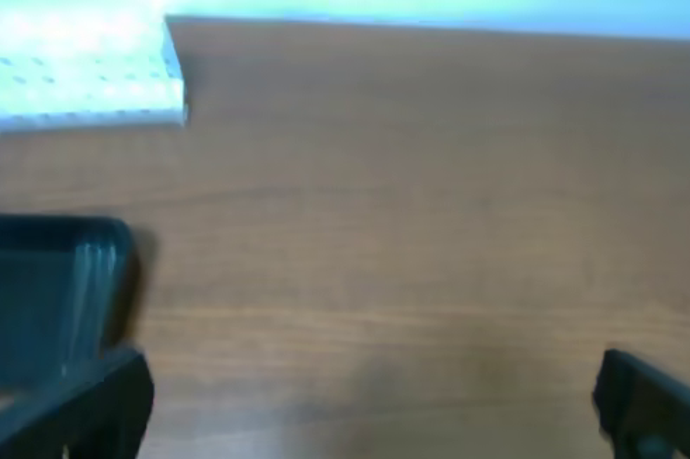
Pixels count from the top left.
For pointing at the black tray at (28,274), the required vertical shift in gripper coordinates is down.
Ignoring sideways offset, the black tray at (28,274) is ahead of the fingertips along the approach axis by 0.218 meters.
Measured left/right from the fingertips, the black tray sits 0.270 meters left.
